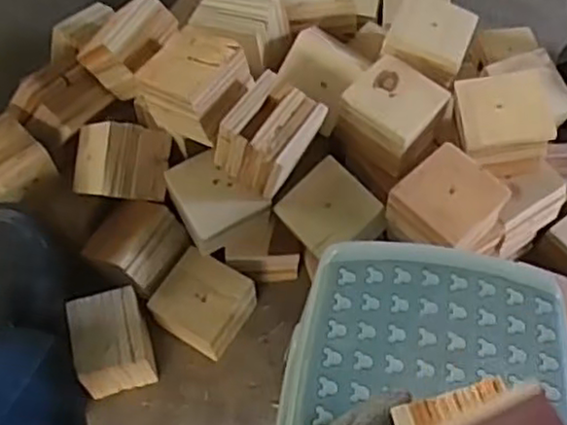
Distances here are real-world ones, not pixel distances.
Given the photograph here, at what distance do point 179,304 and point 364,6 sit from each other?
499 millimetres

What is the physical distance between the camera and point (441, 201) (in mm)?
706

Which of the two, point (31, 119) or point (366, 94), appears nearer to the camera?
point (366, 94)

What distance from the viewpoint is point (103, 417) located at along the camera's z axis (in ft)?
2.758

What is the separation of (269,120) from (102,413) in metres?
0.415

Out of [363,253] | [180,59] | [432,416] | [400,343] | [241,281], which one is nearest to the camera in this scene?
[432,416]

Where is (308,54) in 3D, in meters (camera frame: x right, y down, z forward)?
(0.030, -0.187, 0.809)

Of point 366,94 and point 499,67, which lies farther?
point 499,67

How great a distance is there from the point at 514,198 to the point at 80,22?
0.607m

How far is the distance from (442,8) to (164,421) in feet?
2.010

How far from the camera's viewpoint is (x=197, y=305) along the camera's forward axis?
83.7cm

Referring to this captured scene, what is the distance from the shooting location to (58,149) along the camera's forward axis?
0.890 m

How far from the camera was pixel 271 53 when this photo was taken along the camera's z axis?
86.5 cm

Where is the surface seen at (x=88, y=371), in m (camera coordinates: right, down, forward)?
(-0.224, 0.181, 0.791)

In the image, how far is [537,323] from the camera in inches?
22.36

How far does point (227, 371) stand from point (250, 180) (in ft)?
0.834

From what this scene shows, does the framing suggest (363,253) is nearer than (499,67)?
Yes

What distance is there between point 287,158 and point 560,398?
0.357 m

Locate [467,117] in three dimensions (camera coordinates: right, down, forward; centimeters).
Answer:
(20.9, -10.9, 77.4)

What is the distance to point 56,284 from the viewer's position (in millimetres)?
848

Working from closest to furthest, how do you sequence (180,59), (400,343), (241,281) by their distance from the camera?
(400,343), (180,59), (241,281)

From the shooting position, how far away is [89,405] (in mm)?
856

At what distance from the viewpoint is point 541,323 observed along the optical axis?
1.864 ft
